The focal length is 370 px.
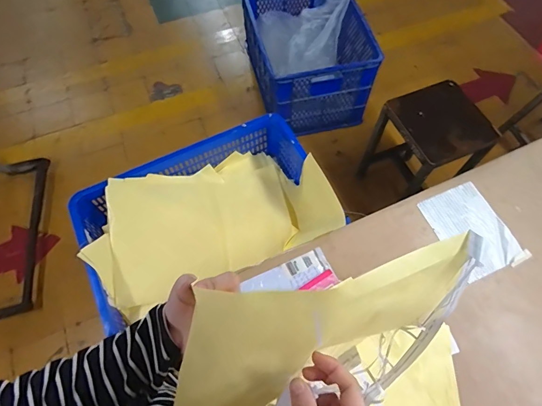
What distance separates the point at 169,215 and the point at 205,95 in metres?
1.024

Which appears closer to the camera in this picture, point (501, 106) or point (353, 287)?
point (353, 287)

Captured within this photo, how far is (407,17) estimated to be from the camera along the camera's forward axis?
2.017 meters

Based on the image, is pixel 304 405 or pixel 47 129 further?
pixel 47 129

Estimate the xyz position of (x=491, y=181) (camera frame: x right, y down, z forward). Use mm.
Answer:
(517, -50, 841)

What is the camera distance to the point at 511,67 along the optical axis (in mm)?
1971

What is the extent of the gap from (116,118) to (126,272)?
111.7 centimetres

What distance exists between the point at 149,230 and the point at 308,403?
2.454ft

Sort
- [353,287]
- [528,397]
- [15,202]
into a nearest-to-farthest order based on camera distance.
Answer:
1. [353,287]
2. [528,397]
3. [15,202]

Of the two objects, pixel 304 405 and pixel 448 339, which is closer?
pixel 304 405

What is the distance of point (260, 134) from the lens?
1.056 metres

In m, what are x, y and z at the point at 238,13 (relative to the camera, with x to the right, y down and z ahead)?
(-0.177, -1.053, 2.037)

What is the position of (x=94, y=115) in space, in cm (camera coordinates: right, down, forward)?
(-87.0, -43.1, 183.4)

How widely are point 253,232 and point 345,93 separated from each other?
0.911 meters

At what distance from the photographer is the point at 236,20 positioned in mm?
2031

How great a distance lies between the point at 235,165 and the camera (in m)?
1.103

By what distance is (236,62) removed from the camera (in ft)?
6.394

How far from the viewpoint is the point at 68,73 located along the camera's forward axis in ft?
6.085

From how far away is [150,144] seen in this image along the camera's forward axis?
5.645ft

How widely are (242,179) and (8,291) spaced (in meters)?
1.079

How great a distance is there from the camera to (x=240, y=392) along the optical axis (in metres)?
0.319

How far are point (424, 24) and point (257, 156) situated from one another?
1.499m

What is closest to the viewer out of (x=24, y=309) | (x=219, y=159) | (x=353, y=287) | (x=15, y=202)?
(x=353, y=287)
